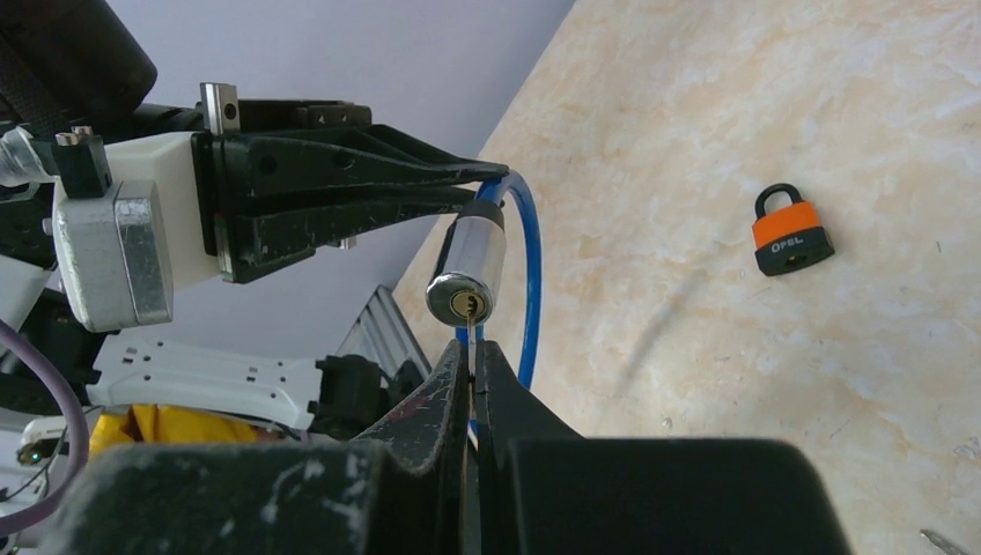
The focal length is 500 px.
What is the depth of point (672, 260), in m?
0.44
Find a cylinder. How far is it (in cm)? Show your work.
Position in the image: (461, 291)
Opposite edges: (441, 253), (501, 274)
Size in the image = √((501 - 441)² + (274 - 253)²) = 64 px
Real size ≈ 2.4 cm
Depth = focal length · real size / size in the image = 500 · 2.4 / 64 = 18.8 cm
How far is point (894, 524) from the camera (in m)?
0.27
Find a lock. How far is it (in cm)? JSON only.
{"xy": [791, 237], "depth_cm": 34.2}
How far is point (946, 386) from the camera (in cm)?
27.3
